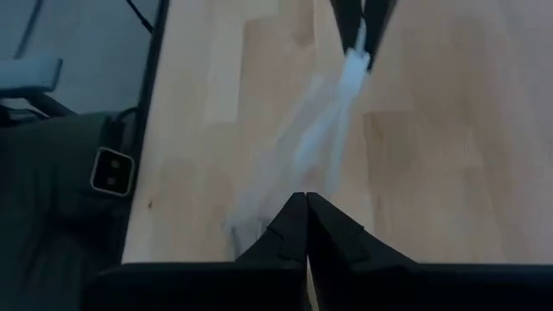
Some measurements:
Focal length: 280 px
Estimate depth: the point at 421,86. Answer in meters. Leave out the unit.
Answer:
0.251
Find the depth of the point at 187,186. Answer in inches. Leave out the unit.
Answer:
11.3
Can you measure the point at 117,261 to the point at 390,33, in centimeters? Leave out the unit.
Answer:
35.6
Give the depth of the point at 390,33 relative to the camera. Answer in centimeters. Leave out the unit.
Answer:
27.7
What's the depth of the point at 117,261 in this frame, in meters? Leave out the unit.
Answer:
0.281
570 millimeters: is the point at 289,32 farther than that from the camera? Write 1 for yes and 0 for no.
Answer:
0
